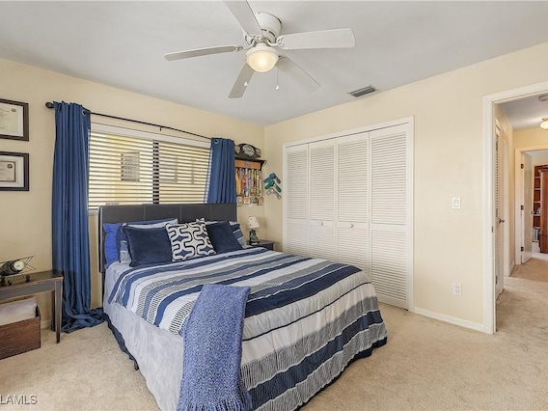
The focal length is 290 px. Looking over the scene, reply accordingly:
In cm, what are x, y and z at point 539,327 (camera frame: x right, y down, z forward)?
(255, 117, 273)

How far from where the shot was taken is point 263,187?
4879mm

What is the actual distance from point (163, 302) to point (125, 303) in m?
0.64

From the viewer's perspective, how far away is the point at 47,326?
284 centimetres

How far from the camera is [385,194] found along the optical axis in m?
3.41

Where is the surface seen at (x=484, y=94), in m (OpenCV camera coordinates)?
(1.96, -1.04, 2.66)

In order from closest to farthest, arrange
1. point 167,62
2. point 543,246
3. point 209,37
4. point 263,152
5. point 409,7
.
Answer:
point 409,7
point 209,37
point 167,62
point 263,152
point 543,246

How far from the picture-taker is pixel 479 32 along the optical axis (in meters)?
2.18

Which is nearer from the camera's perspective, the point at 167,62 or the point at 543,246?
the point at 167,62

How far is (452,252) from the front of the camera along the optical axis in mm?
2909

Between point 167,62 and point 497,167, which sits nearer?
point 167,62

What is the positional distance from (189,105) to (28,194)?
2031mm

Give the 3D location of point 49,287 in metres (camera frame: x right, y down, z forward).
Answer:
(-1.93, 0.71, 2.53)

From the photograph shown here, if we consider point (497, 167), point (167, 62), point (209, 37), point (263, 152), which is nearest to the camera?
point (209, 37)

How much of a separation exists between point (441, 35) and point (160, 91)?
2.83m

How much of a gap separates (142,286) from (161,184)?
73.7 inches

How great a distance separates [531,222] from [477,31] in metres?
5.84

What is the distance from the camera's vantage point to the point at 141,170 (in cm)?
355

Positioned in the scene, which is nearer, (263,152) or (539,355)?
(539,355)

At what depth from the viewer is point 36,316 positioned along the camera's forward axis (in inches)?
98.6

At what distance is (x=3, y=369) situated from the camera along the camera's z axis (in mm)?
2175

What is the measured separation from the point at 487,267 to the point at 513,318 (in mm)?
806

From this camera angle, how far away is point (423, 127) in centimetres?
309
